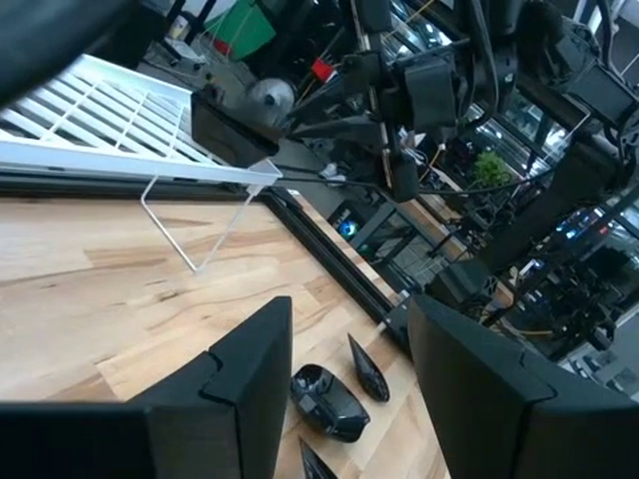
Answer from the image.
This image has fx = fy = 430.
Relative to the camera, the point at (470, 60) sits at a depth of 0.392m.
In camera coordinates, the point at (296, 300) has a depth of 0.612m.
In camera coordinates, the point at (402, 148) has a depth of 0.406m.
Between the point at (266, 133) and the point at (414, 339), the one that comes first in depth is the point at (414, 339).
The point at (101, 326) is at a depth of 0.365m.
The point at (400, 77) has a depth from the camera of 0.377m.
The segment joining the point at (414, 339) and the point at (101, 326) has a length of 0.339m.
The straight-line distance between the point at (296, 300) and the point at (400, 77) is 0.343m.
